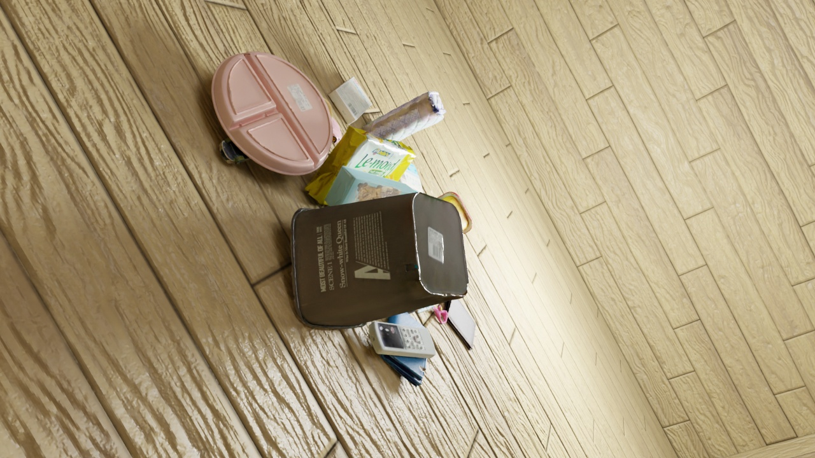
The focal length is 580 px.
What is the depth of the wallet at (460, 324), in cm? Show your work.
Opposite edges: (453, 300), (470, 348)
Actual size across the line of sight: about 12.3 cm
Apparent size = sqrt((470 - 453)^2 + (348 - 300)^2) = 51 px
Distance from the camera = focal length * actual size / apparent size = 580 * 12.3 / 51 = 139.9 cm
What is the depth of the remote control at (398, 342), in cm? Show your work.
Opposite edges: (369, 337), (433, 342)
Actual size across the line of sight: about 11.6 cm
Apparent size = sqrt((433 - 369)^2 + (342 - 337)^2) = 64 px
Distance from the camera = focal length * actual size / apparent size = 580 * 11.6 / 64 = 105.1 cm
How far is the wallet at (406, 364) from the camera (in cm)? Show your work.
Opposite edges: (395, 315), (416, 386)
Actual size across the line of sight: about 14.0 cm
Apparent size = sqrt((416 - 395)^2 + (386 - 315)^2) = 74 px
Distance from the camera = focal length * actual size / apparent size = 580 * 14.0 / 74 = 109.7 cm
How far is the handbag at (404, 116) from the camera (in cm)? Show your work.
Opposite edges: (366, 132), (439, 95)
Actual size across the line of sight: about 20.1 cm
Apparent size = sqrt((439 - 366)^2 + (132 - 95)^2) = 82 px
Distance from the camera = focal length * actual size / apparent size = 580 * 20.1 / 82 = 142.2 cm
